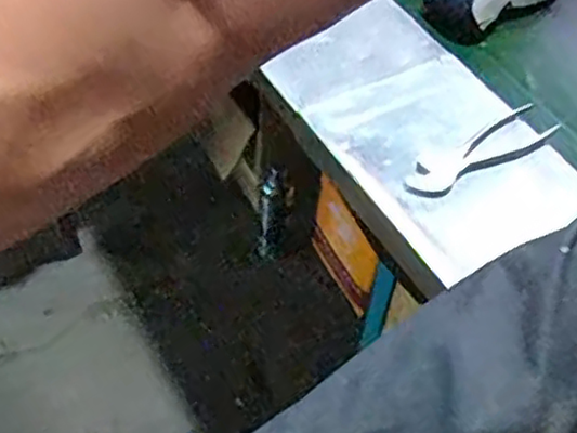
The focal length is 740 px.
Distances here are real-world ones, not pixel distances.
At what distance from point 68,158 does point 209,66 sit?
0.053 m

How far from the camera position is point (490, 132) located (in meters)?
0.804

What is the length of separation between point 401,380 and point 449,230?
31.8cm

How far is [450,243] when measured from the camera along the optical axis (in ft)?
2.586

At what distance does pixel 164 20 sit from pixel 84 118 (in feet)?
0.123

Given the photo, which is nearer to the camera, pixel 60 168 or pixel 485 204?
pixel 60 168

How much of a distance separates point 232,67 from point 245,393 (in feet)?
3.988

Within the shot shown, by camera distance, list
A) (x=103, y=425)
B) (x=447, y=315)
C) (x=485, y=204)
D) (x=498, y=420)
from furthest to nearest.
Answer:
(x=103, y=425)
(x=485, y=204)
(x=447, y=315)
(x=498, y=420)

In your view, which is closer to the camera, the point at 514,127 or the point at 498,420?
the point at 498,420

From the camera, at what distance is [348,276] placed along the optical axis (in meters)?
1.423

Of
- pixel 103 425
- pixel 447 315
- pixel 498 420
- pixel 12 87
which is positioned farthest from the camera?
pixel 103 425

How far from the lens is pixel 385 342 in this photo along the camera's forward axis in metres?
0.529

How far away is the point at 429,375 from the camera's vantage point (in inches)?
19.48

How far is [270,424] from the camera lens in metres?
0.519

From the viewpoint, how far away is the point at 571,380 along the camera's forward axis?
1.572ft

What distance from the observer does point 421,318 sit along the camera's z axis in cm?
53.1

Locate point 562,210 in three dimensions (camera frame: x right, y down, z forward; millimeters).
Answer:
(301, -6, 796)

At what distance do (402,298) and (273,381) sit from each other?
0.367 metres

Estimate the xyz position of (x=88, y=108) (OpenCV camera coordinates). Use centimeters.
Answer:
(-5.7, -3.1, 21.3)

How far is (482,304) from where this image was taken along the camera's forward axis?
0.519 metres

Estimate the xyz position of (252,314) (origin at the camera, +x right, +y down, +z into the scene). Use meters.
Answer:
(-0.067, 0.186, 1.402)

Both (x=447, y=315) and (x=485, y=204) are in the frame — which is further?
(x=485, y=204)

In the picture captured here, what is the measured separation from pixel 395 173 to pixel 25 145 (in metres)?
0.599
